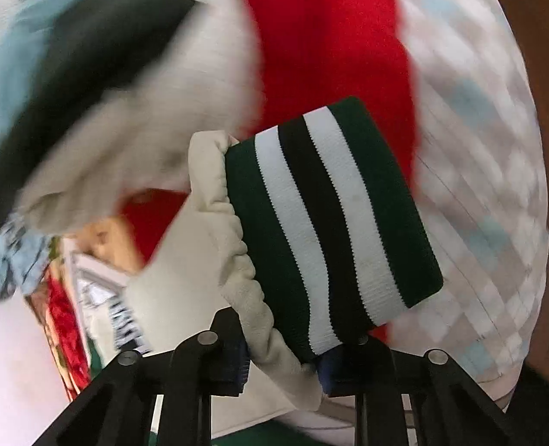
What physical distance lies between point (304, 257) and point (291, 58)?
0.445ft

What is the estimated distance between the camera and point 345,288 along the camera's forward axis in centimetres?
7.0

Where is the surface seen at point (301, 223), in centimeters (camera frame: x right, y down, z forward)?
(0.8, 0.0, 7.5)

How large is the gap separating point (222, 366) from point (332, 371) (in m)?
0.03

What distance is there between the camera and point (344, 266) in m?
0.07

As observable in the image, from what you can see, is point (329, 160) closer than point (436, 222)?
Yes

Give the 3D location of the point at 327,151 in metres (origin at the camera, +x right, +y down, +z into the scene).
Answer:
(0.015, -0.021, 0.073)

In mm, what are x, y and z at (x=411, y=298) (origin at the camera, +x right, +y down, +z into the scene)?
(38, 22, 64)

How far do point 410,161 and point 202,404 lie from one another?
0.453 feet

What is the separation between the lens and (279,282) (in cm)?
7.9

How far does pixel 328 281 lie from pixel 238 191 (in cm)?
4.0

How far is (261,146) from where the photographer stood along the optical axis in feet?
0.27

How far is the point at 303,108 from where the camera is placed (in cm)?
14.5

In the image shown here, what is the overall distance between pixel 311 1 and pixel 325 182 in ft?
0.51

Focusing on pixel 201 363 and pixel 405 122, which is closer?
pixel 201 363

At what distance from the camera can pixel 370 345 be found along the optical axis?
0.242ft

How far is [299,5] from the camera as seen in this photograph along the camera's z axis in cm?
13.5

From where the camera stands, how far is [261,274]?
8.1 cm

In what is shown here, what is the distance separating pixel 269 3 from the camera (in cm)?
14.1
